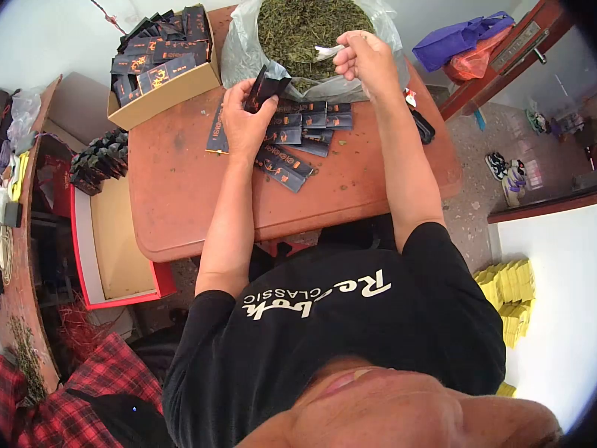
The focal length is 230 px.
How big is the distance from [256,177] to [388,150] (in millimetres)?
241

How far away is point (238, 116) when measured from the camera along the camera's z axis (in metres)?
0.313

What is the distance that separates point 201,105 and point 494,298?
1757 millimetres

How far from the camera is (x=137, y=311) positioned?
39.90 inches

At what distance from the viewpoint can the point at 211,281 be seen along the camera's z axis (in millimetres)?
348

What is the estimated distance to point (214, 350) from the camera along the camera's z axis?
20.4 cm

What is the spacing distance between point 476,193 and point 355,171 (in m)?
1.511

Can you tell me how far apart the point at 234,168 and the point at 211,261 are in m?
0.155

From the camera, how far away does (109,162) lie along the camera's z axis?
0.506m

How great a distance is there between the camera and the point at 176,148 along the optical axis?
1.364ft

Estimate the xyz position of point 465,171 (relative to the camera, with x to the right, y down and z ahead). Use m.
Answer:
(1.229, -0.376, 1.319)

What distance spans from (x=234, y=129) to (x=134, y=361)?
686 millimetres

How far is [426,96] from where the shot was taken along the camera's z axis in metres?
0.456

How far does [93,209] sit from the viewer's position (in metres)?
0.582

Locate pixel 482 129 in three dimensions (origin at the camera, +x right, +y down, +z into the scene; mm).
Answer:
(1659, -832, 1423)

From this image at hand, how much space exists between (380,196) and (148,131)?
1.766 ft

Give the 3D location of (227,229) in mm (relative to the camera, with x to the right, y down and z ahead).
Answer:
(-113, 9, 353)

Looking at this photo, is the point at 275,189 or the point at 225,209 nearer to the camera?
the point at 225,209

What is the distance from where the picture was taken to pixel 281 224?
422 mm

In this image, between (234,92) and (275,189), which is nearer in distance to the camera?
(234,92)
